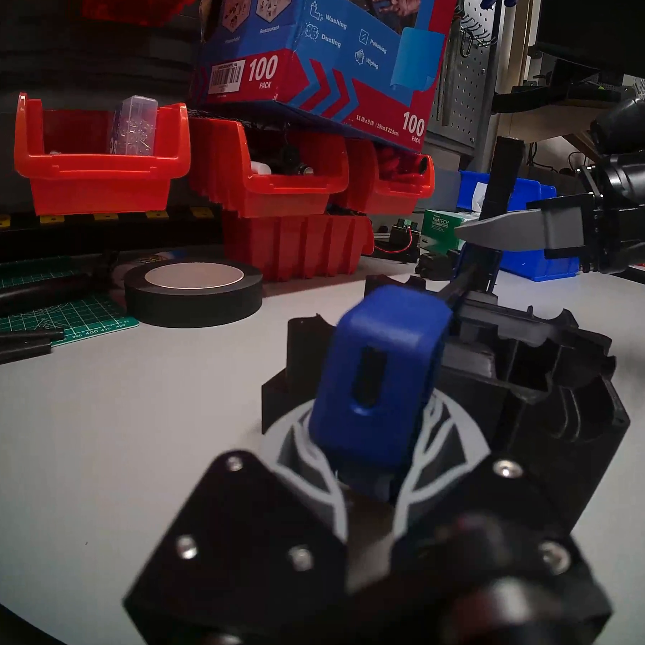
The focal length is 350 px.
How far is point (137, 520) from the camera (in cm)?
10.3
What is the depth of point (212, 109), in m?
0.293
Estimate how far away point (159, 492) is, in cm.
11.6
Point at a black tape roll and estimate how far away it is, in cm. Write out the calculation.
Pixel: (189, 292)
Edge pixels: (125, 292), (262, 292)
Size in the image = 262 - 125 = 137 px
Real size ≈ 10.2 cm
Depth = focal length * real size / size in the image = 350 * 10.2 / 137 = 26.1 cm
